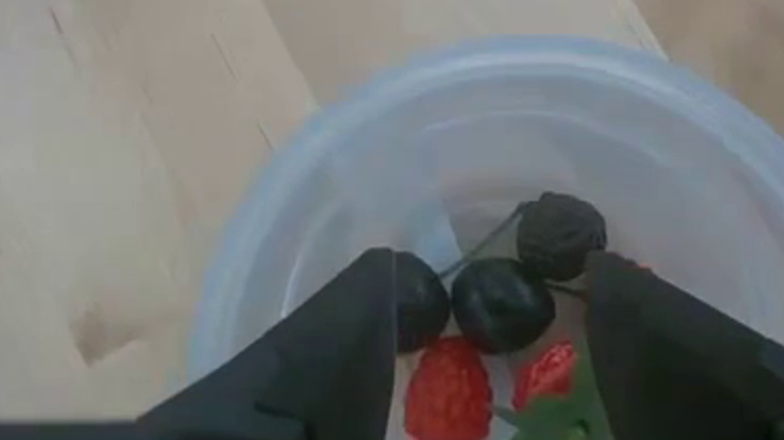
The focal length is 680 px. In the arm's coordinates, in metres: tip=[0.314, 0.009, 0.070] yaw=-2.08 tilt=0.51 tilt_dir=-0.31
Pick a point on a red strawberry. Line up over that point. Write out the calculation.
Red strawberry: at (449, 397)
Spot straight below the gripper: (508, 279)
Gap right in the image ≈ -0.013 m
Gap up in the image ≈ -0.027 m
Image right, in the arm's axes = (cos(yaw), sin(yaw)) = (cos(-2.08), sin(-2.08)) = (-0.487, -0.873)
Image up, in the arm's axes = (-sin(yaw), cos(yaw)) = (0.873, -0.487)
Move = gap right × image right + gap up × image up = -0.013 × (-0.487, -0.873) + (-0.027) × (0.873, -0.487) = (-0.017, 0.024) m
Goal = tip + move = (0.314, 0.009) + (-0.017, 0.024) = (0.297, 0.033) m
Distance to move = √((-0.017)² + 0.024²) = 0.029 m
Lined up already (within 0.02 m)? 0.029 ≥ 0.02, so no
